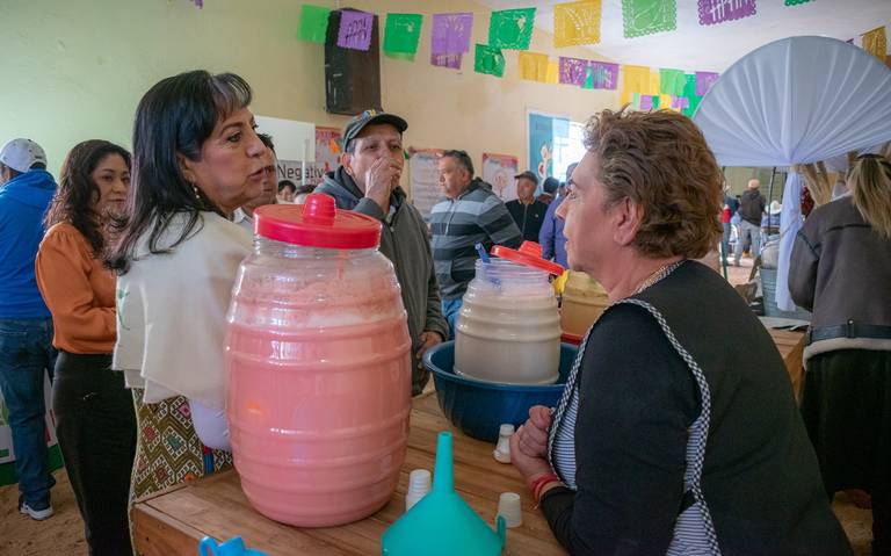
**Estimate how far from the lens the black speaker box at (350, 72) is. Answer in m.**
4.883 m

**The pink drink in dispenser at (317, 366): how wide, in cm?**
26.5 cm

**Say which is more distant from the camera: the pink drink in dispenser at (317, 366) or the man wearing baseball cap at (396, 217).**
the man wearing baseball cap

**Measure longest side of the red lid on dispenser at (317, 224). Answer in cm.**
18.1 cm

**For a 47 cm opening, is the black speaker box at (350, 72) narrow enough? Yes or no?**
yes

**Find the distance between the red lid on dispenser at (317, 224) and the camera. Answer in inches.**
44.3 in

